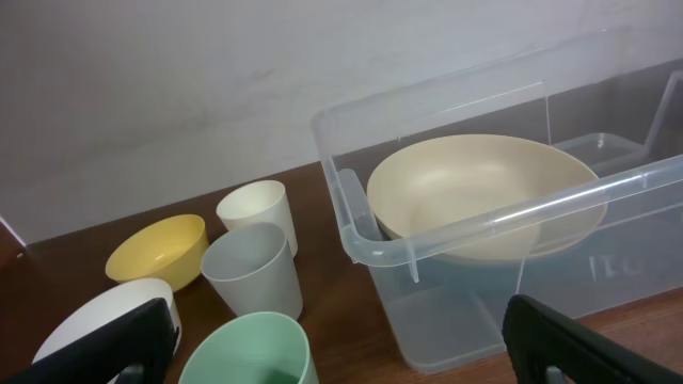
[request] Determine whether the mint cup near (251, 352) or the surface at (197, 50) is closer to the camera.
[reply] The mint cup near (251, 352)
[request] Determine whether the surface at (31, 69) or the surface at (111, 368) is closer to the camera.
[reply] The surface at (111, 368)
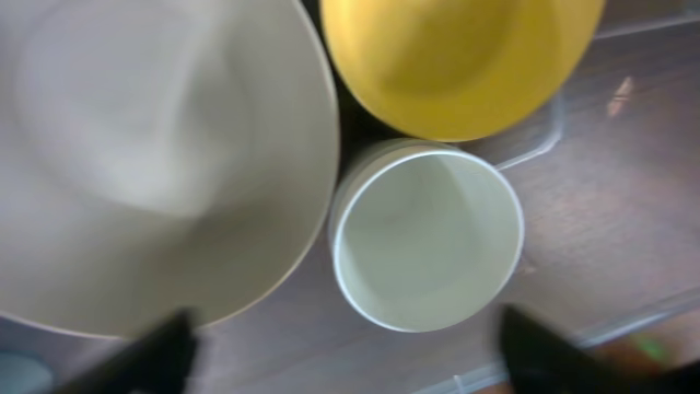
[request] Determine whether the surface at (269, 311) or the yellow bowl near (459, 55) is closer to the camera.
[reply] The yellow bowl near (459, 55)
